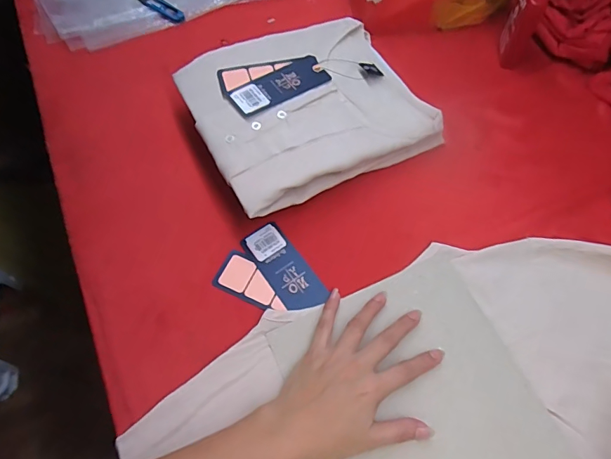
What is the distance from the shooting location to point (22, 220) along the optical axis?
1.39 meters

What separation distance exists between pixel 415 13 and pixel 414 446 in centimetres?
54.4

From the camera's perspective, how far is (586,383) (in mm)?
395

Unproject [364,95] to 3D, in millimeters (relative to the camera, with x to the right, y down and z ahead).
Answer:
(70, -159, 493)

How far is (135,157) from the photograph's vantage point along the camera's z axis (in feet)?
1.65

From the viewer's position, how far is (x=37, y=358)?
4.058 feet

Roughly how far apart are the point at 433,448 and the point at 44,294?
127.3cm

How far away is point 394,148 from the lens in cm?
46.7

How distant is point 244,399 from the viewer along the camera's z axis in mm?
391

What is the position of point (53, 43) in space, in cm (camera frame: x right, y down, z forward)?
(-35.2, -26.1, 59.5)

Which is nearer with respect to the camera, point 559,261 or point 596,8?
point 559,261

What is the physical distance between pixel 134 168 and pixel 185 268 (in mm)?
142

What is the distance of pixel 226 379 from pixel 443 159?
0.35 m

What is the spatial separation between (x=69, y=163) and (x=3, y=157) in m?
1.10

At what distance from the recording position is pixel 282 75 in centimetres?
48.5

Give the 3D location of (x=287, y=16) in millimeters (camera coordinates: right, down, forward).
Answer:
(-27, -321, 630)

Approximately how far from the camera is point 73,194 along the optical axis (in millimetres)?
473

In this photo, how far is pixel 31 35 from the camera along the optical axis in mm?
607

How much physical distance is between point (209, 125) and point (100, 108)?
16.6 centimetres

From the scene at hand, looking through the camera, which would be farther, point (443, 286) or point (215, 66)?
point (215, 66)

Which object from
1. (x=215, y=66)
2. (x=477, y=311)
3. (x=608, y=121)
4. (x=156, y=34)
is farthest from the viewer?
(x=156, y=34)

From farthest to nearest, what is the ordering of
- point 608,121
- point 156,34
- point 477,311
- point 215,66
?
1. point 156,34
2. point 608,121
3. point 215,66
4. point 477,311
